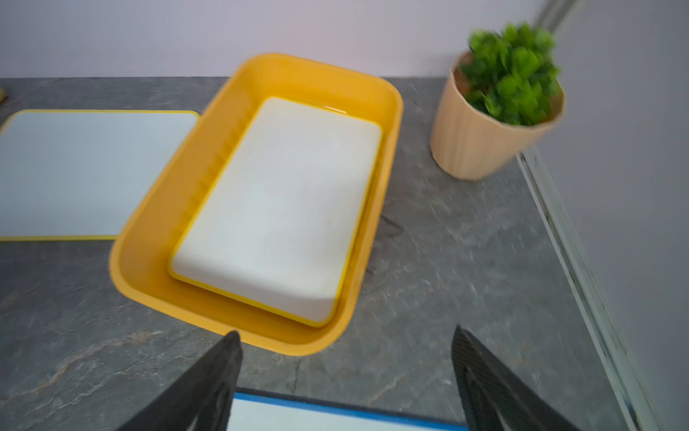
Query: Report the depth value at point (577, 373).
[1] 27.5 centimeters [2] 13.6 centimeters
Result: 1
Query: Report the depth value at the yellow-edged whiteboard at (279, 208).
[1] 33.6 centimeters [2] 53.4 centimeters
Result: 1
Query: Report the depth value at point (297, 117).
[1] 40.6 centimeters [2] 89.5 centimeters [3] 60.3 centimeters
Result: 1
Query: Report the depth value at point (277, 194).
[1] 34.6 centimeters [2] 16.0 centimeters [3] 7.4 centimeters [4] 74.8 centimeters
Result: 1
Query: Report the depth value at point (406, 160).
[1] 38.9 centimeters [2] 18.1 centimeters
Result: 1
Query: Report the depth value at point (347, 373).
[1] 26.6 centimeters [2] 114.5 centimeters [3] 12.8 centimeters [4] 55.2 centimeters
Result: 1
